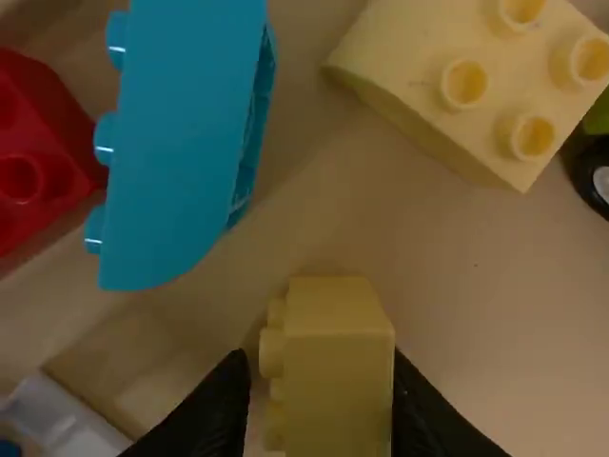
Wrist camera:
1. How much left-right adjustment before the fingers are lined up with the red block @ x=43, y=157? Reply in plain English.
That's 5.2 centimetres to the left.
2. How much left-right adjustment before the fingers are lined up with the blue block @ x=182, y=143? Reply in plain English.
That's 2.1 centimetres to the left.
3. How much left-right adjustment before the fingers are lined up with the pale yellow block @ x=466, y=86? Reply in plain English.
That's 2.8 centimetres to the right.
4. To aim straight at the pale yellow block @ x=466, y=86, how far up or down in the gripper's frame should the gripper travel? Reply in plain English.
6.7 centimetres up relative to the gripper axis.
